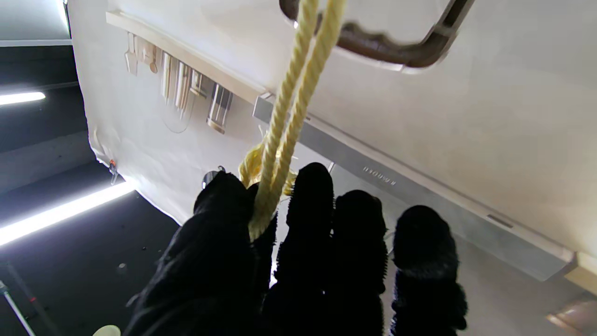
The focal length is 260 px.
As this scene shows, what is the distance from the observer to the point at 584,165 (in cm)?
29.0

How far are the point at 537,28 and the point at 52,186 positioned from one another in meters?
2.833

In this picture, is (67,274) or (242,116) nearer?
(242,116)

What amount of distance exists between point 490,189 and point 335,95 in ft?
0.850

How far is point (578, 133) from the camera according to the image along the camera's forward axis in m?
0.284

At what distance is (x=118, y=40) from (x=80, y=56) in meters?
0.181

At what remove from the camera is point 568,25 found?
261 millimetres

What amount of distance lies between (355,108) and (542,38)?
8.67 inches

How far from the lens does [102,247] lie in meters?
1.836

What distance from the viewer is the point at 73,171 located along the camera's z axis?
226.2 cm

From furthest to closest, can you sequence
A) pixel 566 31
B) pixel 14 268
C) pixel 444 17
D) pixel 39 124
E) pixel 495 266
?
1. pixel 39 124
2. pixel 14 268
3. pixel 495 266
4. pixel 566 31
5. pixel 444 17

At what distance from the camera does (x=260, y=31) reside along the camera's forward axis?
1.535ft

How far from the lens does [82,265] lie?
169.9 centimetres

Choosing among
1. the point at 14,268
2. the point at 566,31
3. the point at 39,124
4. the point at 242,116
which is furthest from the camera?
the point at 39,124

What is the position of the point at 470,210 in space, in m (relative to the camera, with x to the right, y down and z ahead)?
(0.252, 0.041, 0.353)

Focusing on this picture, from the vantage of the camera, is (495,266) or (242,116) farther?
(242,116)

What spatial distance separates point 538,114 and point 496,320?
315 mm

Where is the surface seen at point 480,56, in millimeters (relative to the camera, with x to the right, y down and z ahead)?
(231, -151, 304)

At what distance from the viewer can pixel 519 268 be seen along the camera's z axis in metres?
0.346

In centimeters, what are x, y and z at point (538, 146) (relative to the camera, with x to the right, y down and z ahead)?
(30.2, -4.2, 30.4)

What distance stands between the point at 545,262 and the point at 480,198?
0.367ft

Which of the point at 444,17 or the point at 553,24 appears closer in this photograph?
the point at 444,17

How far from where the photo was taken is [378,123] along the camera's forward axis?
0.393 metres
